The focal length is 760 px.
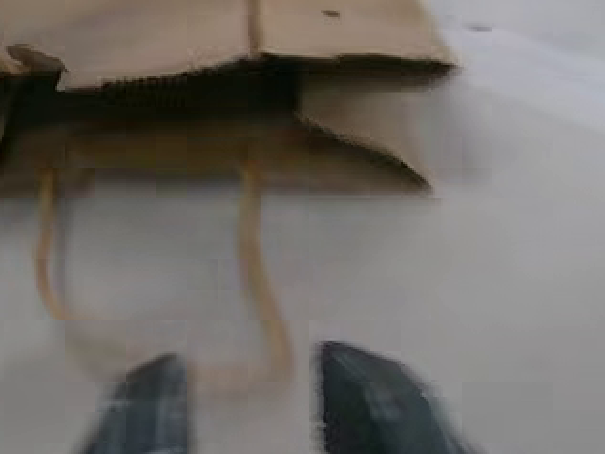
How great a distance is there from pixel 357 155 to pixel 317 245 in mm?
45

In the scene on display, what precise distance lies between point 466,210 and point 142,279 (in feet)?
0.311

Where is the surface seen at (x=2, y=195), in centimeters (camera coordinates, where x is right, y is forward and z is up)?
(-9.2, 22.2, 1.0)

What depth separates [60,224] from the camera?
0.698 feet

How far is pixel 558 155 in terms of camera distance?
251 mm

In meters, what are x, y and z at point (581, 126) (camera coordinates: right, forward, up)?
(0.089, 0.265, 0.032)

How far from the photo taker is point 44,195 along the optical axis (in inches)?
8.72

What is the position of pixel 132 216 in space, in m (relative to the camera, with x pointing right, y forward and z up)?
(-0.049, 0.216, 0.003)

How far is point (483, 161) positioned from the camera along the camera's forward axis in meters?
0.246

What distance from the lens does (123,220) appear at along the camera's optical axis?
0.215 meters

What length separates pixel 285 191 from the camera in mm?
228

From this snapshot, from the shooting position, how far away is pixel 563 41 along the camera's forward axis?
1.032 ft

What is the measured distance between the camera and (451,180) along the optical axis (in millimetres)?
237

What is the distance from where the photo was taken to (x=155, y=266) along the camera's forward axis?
0.656 ft
